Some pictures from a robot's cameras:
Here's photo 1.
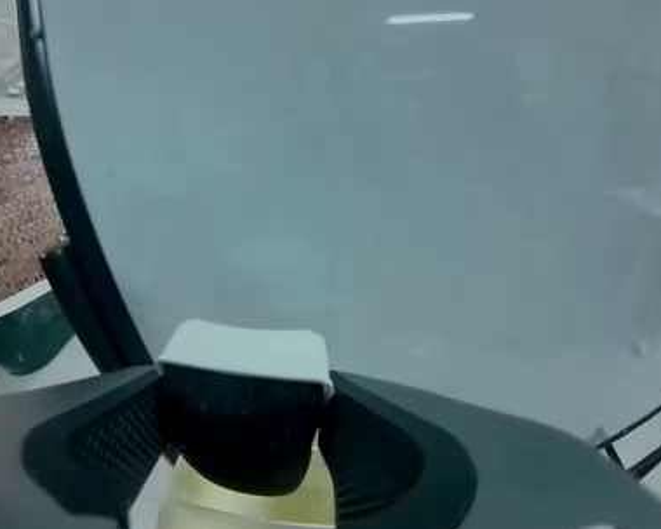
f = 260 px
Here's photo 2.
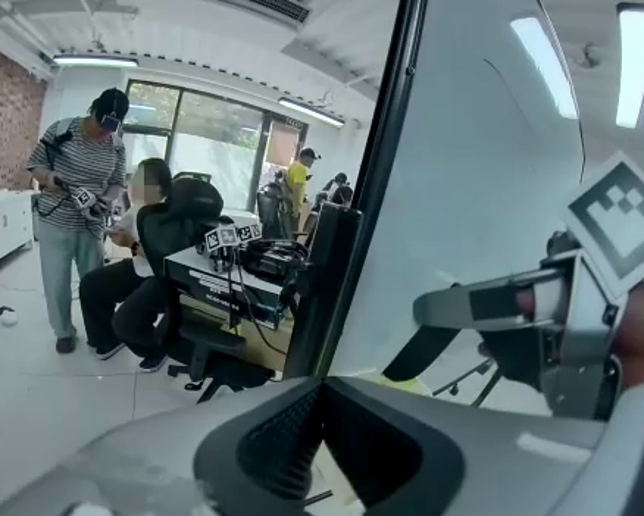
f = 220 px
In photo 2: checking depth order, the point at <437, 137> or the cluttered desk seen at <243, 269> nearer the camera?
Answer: point at <437, 137>
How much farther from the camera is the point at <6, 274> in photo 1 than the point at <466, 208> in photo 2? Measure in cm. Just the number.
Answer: 103.4
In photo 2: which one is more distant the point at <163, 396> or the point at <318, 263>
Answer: point at <163, 396>
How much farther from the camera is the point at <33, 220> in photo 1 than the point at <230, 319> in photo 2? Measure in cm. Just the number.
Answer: 74.8
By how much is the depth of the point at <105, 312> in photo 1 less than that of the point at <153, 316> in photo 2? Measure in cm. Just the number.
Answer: 82.6
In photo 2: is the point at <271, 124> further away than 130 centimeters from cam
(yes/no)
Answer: Yes.
